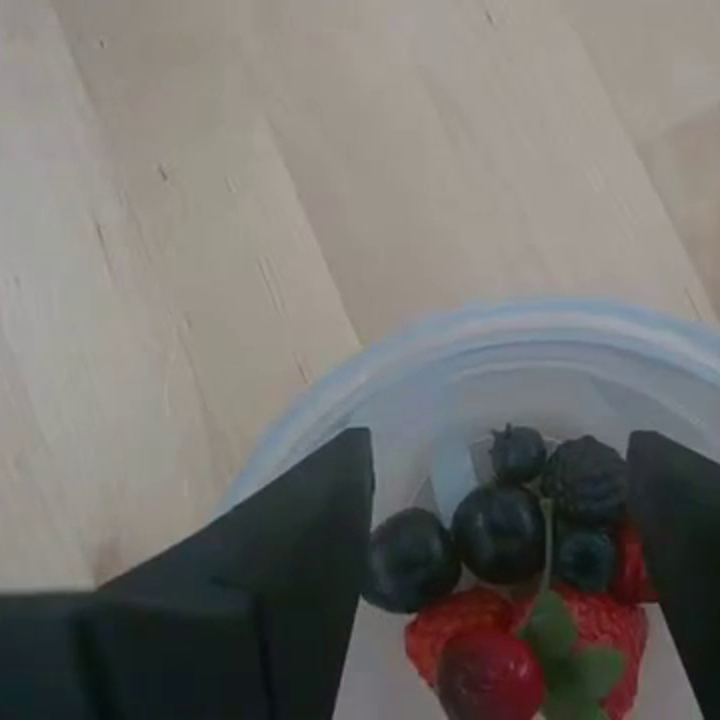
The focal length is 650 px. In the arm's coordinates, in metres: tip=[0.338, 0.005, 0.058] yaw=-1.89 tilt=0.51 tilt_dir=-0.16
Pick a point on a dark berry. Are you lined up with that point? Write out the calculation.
Dark berry: at (523, 463)
Spot straight below the gripper: (513, 463)
Error right in the image ≈ 0.002 m
Error up in the image ≈ 0.001 m
Image right, in the arm's axes = (cos(yaw), sin(yaw)) = (cos(-1.89), sin(-1.89)) = (-0.314, -0.949)
Image up, in the arm's axes = (-sin(yaw), cos(yaw)) = (0.949, -0.314)
Move = error right × image right + error up × image up = 0.002 × (-0.314, -0.949) + 0.001 × (0.949, -0.314) = (0.000, -0.002) m
New position = tip + move = (0.338, 0.005) + (0.000, -0.002) = (0.338, 0.003) m
Length of the move = √(0.000² + (-0.002)²) = 0.002 m
Lined up (within 0.02 m)? 0.002 < 0.02, so yes
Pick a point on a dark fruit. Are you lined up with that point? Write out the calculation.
Dark fruit: at (413, 559)
Spot straight below the gripper: (513, 463)
Error right in the image ≈ -0.023 m
Error up in the image ≈ -0.020 m
Image right, in the arm's axes = (cos(yaw), sin(yaw)) = (cos(-1.89), sin(-1.89)) = (-0.314, -0.949)
Image up, in the arm's axes = (-sin(yaw), cos(yaw)) = (0.949, -0.314)
Move = error right × image right + error up × image up = -0.023 × (-0.314, -0.949) + (-0.020) × (0.949, -0.314) = (-0.012, 0.028) m
New position = tip + move = (0.338, 0.005) + (-0.012, 0.028) = (0.326, 0.033) m
Length of the move = √((-0.012)² + 0.028²) = 0.030 m
Lined up (within 0.02 m)? 0.030 ≥ 0.02, so no
